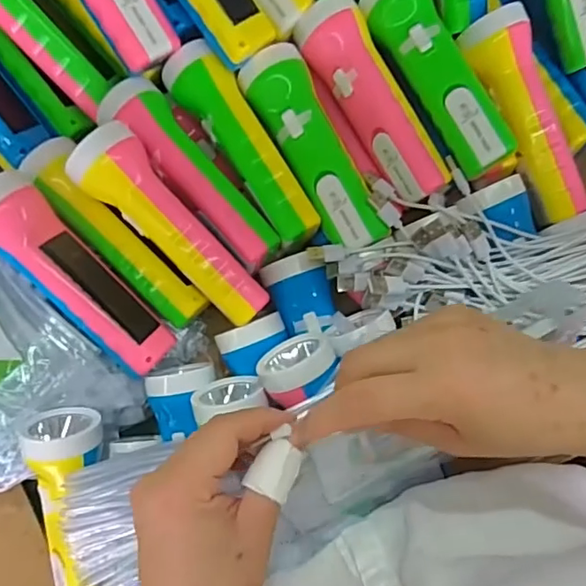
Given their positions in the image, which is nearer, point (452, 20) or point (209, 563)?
point (209, 563)

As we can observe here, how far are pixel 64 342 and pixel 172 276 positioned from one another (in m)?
0.090

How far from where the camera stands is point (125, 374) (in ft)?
1.338

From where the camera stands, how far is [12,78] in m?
0.424

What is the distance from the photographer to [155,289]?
16.26 inches

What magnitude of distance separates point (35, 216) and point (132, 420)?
0.164m

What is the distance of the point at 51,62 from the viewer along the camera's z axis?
1.351 feet

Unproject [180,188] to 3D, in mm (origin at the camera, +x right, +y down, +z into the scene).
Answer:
(-82, -76, 414)

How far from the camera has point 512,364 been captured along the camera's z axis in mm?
252

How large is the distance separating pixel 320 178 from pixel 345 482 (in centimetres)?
21.8

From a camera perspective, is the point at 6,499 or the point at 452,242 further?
the point at 6,499

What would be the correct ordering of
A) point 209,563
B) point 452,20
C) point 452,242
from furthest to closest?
1. point 452,20
2. point 452,242
3. point 209,563

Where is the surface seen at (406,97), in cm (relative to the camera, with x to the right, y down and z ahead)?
(8.6, -14.6, 42.4)

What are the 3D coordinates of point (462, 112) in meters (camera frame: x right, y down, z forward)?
(0.124, -0.130, 0.405)

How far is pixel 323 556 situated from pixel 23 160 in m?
0.348

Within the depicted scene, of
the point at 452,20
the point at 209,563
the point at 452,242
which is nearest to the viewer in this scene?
the point at 209,563

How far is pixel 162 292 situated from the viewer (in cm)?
41.3

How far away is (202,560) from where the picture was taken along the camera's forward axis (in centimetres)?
23.9

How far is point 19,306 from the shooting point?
15.77 inches

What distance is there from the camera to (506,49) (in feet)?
1.348

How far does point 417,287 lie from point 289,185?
120mm
